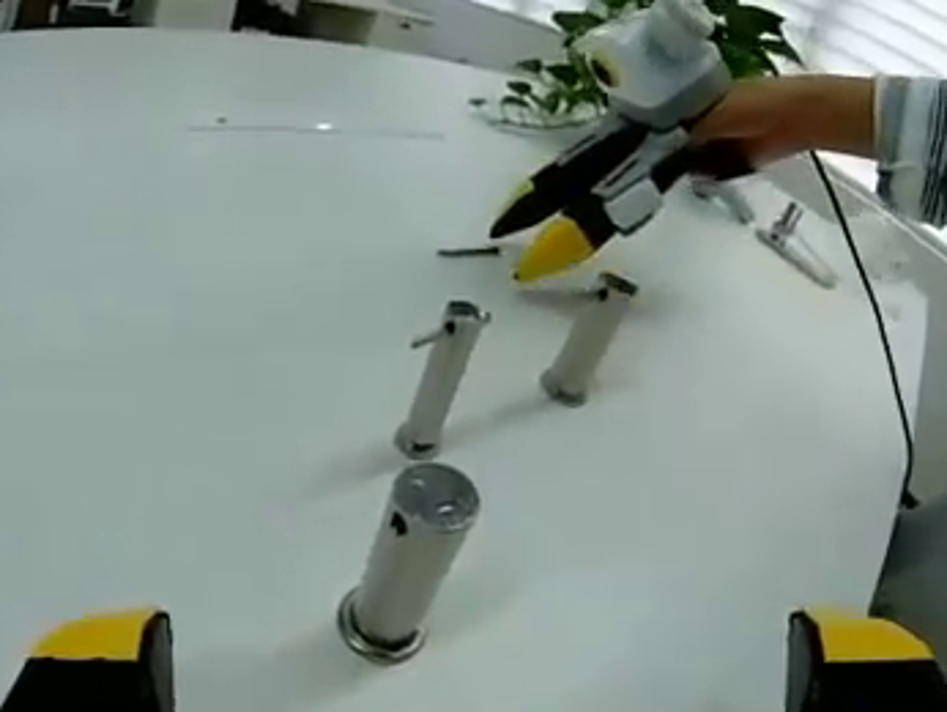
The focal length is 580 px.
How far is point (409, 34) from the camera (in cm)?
298.7
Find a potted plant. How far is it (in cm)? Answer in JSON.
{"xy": [556, 94], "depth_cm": 73.9}
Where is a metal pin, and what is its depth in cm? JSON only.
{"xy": [436, 505], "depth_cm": 12.0}
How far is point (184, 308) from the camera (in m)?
0.242
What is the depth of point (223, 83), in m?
0.564
